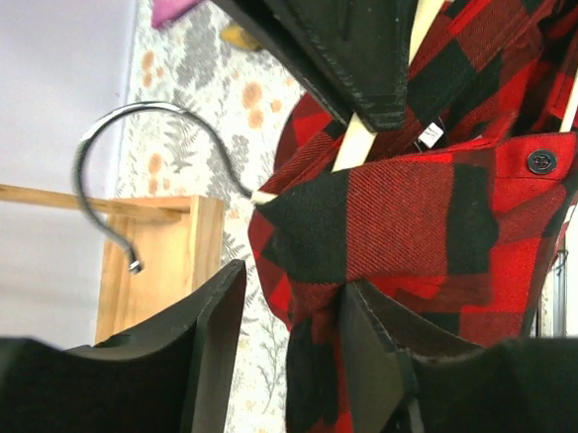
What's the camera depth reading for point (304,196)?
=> 12.1 centimeters
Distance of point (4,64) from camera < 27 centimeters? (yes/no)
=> no
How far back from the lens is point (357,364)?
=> 9.5 centimeters
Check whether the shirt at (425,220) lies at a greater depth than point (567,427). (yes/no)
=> yes
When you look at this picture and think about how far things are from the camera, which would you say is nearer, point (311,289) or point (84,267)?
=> point (311,289)
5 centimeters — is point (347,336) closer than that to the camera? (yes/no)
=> no
